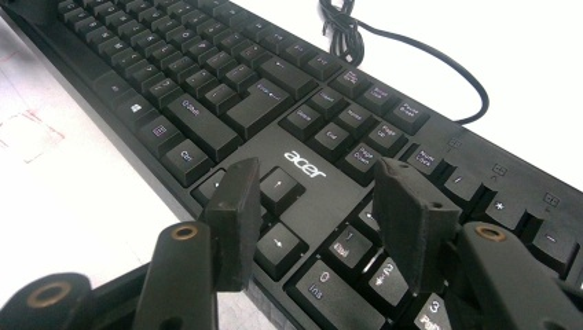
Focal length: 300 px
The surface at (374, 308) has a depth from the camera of 11 cm.
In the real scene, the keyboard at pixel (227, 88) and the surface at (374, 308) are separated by 13 cm, point to point.
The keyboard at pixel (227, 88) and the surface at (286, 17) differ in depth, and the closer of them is the keyboard at pixel (227, 88).
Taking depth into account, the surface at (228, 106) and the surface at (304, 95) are 4 cm apart.
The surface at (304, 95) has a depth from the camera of 17 cm.
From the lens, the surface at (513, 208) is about 13 cm away.
